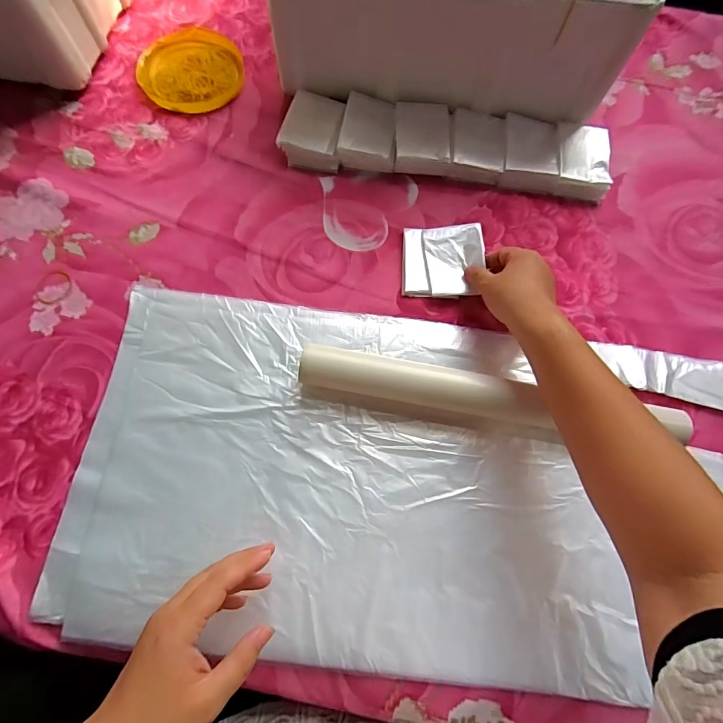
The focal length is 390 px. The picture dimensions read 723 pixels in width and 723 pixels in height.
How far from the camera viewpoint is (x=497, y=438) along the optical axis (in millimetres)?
382

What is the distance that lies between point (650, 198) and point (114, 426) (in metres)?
0.655

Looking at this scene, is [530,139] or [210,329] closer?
[210,329]

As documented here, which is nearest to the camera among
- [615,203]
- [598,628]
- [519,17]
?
[598,628]

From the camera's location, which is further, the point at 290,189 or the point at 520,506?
the point at 290,189

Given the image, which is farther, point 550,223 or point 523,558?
point 550,223

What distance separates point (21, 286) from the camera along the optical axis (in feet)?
1.356

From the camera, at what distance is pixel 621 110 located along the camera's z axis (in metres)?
0.517

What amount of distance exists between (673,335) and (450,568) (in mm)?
339

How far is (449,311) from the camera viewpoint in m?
0.423

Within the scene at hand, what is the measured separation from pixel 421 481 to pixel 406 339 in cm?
14.2

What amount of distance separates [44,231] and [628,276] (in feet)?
2.172

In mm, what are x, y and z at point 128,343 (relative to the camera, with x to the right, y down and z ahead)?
(-240, -19, 400)

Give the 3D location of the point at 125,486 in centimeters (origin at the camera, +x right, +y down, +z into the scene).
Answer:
(-21.6, 11.4, 35.6)

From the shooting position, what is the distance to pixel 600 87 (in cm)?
44.4

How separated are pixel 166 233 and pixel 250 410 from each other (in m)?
0.234

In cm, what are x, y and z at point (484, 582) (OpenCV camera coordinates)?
(10.8, 19.4, 34.2)

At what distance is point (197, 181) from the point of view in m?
0.467

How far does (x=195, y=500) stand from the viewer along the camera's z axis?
357 millimetres

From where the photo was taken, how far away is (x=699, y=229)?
1.516 feet

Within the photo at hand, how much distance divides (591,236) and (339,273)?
0.985 feet

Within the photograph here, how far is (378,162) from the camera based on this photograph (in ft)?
1.534

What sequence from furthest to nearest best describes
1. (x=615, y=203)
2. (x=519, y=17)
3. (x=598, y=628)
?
(x=615, y=203) > (x=519, y=17) > (x=598, y=628)
